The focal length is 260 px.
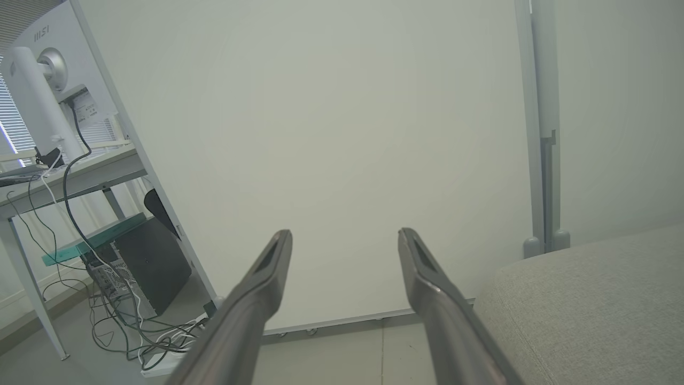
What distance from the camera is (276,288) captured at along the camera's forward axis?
8.4 centimetres

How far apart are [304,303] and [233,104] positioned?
2.022ft

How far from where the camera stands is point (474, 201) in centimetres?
68.1

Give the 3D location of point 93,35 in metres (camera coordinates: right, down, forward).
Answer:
(-0.613, -0.387, 0.631)

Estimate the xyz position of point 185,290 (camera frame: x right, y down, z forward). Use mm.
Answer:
(-936, 613, 1593)

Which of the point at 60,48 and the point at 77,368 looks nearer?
the point at 60,48

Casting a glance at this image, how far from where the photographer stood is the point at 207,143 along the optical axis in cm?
69.6

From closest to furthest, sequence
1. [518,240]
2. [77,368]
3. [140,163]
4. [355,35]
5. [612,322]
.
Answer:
[612,322] < [355,35] < [518,240] < [140,163] < [77,368]

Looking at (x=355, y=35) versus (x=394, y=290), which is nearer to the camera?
(x=355, y=35)

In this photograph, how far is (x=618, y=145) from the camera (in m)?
0.605

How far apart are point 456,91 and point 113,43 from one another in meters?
0.845

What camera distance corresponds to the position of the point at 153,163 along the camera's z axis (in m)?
0.727

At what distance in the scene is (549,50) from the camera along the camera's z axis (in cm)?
57.0

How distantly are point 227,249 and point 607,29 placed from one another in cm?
109.5

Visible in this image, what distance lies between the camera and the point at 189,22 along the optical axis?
0.607 meters

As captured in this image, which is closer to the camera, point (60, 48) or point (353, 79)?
point (353, 79)

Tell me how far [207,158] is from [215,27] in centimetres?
31.9

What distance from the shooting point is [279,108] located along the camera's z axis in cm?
65.3

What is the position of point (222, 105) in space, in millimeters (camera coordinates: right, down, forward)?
(-292, -212, 662)

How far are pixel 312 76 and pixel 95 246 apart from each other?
1204 millimetres

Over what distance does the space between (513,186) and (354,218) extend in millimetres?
416

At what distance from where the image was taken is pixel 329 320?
2.743 ft

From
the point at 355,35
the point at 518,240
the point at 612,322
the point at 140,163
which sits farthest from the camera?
the point at 140,163
